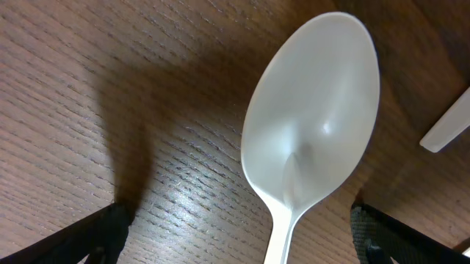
How far is the spoon near column 312, row 112 from the fingertips, broken down into sideways, up-down and forward-back? I need it in centimeters.

2.5 right, 4.4 up and 0.1 forward

